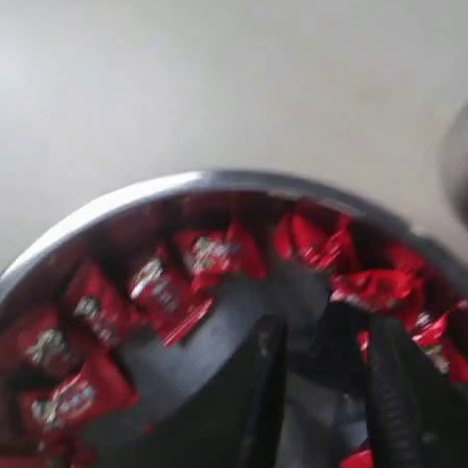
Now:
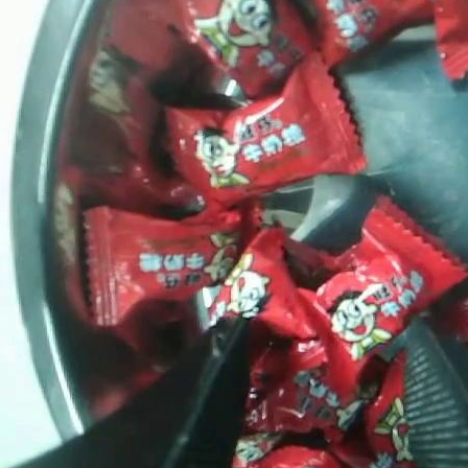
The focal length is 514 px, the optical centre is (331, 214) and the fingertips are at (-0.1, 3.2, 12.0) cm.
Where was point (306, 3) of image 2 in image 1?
[88, 326]
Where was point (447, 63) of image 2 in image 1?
[165, 337]
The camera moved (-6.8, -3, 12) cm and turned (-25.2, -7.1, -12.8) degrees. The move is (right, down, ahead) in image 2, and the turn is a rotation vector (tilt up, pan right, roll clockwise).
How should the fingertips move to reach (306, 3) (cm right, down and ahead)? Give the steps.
Same point in image 1: (88, 326)
Lens distortion: small
Without the rotation = (88, 326) rotated by (25.2, 7.1, 12.8) degrees = (165, 49)
Parallax in x = 165 - 306 = -141 px
Pixels from centre = 165 - 331 = -166 px
Depth = (focal length * move right - pixels from centre * move ahead) / parallax = (514 * (-6.8) - (-166) * 12) / (-141) = (-3495.2 - (-1992)) / (-141) = -1503.2 / (-141) = 10.7 cm
Right of the camera = (x - centre x) * depth / focal length = (306 - 331) * 10.7 / 514 = -0.5 cm
Down from the camera = (y - centre y) * depth / focal length = (3 - 214) * 10.7 / 514 = -4.4 cm
From the fingertips = (right, down, depth) - fingertips = (-0.5, -4.4, 10.7) - (-0.1, 3.2, 12.0) = (-0.4, -7.6, -1.3) cm
Is that point where the fingertips would close? no
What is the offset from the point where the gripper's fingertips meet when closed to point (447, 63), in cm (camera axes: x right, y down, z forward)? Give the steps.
Same point in image 1: (165, 337)
Lens distortion: small
Without the rotation = (165, 337) rotated by (25.2, 7.1, 12.8) degrees = (235, 76)
Parallax in x = 235 - 447 = -212 px
Pixels from centre = 235 - 331 = -96 px
Depth = (focal length * move right - pixels from centre * move ahead) / parallax = (514 * (-6.8) - (-96) * 12) / (-212) = (-3495.2 - (-1152)) / (-212) = -2343.2 / (-212) = 11.1 cm
Right of the camera = (x - centre x) * depth / focal length = (447 - 331) * 11.1 / 514 = 2.5 cm
Down from the camera = (y - centre y) * depth / focal length = (63 - 214) * 11.1 / 514 = -3.3 cm
From the fingertips = (right, down, depth) - fingertips = (2.5, -3.3, 11.1) - (-0.1, 3.2, 12.0) = (2.6, -6.5, -0.9) cm
Is that point where the fingertips would close? no
